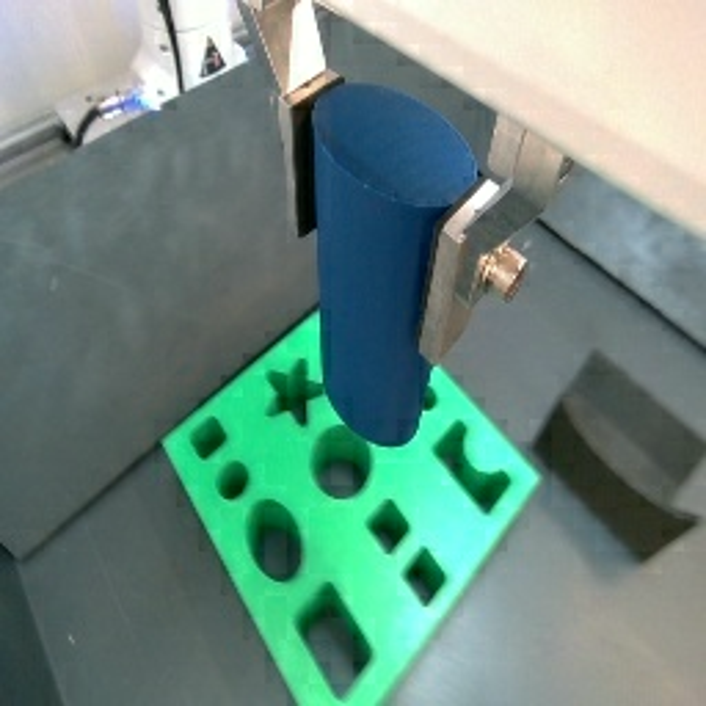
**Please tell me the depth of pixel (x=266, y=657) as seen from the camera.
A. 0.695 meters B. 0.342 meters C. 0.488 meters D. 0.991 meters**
B

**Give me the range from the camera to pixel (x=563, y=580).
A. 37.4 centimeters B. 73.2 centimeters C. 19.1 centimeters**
A

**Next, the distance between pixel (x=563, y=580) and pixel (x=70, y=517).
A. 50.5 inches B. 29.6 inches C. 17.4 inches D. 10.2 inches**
C

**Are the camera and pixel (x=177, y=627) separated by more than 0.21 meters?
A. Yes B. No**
A

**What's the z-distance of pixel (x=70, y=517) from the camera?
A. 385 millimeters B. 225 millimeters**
A

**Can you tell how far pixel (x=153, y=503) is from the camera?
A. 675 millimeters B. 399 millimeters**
B

